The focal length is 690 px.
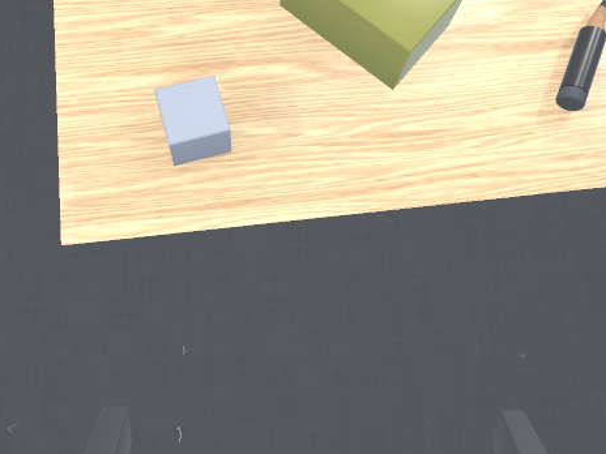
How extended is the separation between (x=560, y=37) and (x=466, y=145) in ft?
0.365

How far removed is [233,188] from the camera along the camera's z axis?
0.432 meters

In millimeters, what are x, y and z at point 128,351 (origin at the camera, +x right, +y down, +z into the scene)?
(-102, 72, 401)

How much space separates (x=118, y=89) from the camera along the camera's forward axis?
44.1cm

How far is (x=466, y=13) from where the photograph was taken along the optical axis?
0.479 metres

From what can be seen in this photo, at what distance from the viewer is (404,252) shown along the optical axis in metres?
0.432

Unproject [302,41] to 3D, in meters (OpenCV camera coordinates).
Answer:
(0.000, -0.127, 0.462)

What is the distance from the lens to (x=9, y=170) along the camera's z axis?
1.384ft

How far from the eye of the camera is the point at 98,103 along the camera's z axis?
43.8 cm

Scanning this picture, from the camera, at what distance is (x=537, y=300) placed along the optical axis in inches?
16.99

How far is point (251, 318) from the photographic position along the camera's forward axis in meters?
0.413

